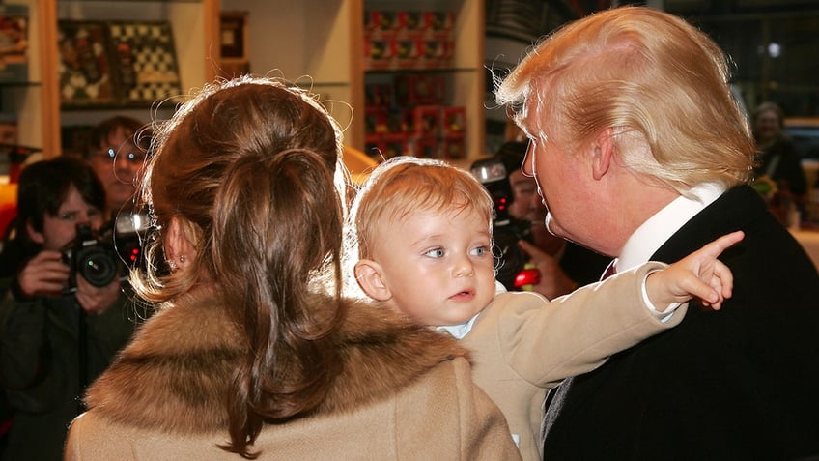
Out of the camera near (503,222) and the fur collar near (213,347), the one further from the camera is the camera.
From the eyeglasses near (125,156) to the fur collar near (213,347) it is 1.92m.
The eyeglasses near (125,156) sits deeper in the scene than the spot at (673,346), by 1.64m.
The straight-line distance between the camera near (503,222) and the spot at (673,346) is 0.92m.
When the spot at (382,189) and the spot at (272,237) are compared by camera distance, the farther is the spot at (382,189).
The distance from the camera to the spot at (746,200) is 2.21m.
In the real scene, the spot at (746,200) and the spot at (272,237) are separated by 0.70m, point to point.
